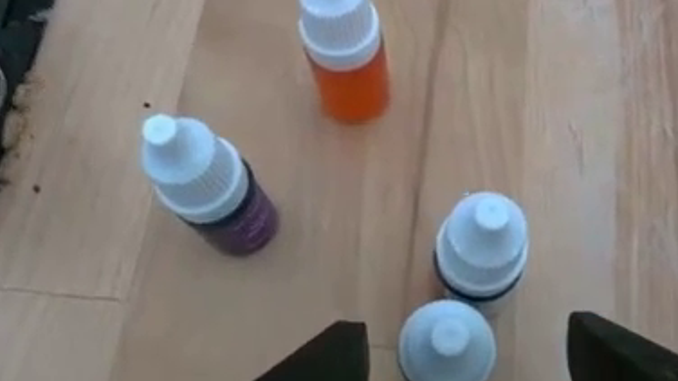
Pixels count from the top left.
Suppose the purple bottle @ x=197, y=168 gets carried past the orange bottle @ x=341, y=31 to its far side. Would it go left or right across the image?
Right
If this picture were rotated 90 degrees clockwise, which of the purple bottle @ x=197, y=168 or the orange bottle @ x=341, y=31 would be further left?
The purple bottle
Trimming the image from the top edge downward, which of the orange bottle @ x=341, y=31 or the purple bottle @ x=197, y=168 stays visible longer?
The purple bottle
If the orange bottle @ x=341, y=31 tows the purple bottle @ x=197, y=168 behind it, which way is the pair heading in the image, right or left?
Right
